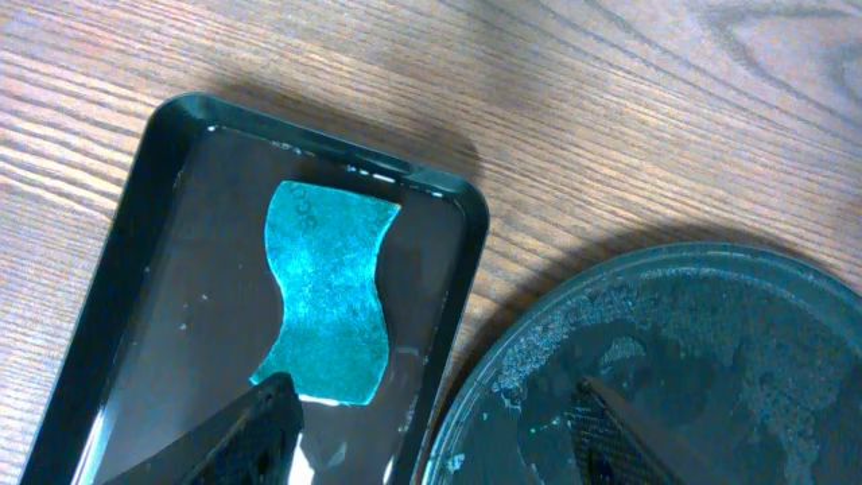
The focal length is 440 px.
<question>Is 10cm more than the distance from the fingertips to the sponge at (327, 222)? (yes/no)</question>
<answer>No</answer>
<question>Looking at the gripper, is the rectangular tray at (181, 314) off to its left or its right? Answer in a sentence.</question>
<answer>The rectangular tray at (181, 314) is positioned to the gripper's left.</answer>
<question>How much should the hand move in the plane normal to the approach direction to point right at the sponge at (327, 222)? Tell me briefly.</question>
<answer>Go 5.8cm left and 2.4cm down.</answer>
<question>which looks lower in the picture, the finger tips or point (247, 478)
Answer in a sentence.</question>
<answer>Point (247, 478) is lower in the picture.</answer>
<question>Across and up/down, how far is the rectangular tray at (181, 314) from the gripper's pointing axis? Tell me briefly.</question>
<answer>Go 14.9cm left and 7.9cm down.</answer>
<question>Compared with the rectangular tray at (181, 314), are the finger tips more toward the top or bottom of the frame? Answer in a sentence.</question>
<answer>The finger tips are nearer the bottom of the frame than the rectangular tray at (181, 314).</answer>
